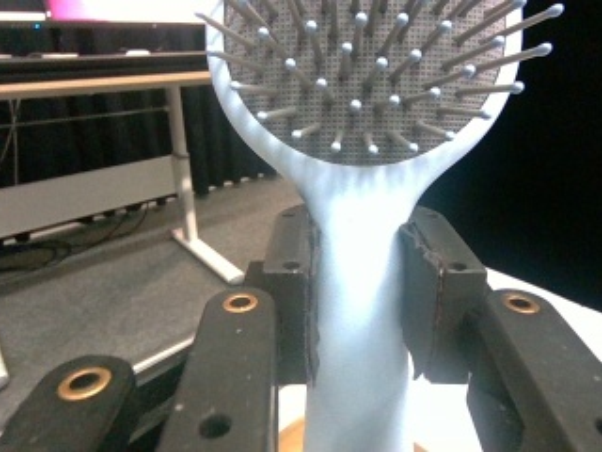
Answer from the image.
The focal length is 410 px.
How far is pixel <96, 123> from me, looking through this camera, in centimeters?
Approximately 167.9 cm.
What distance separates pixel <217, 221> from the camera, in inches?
About 80.0 in from the camera.
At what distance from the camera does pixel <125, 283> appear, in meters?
Roughly 1.557 m.
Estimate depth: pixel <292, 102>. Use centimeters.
Roughly 8.3 cm from the viewpoint.
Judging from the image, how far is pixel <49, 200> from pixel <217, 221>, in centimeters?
roughly 76.6 cm
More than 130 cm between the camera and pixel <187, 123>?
yep
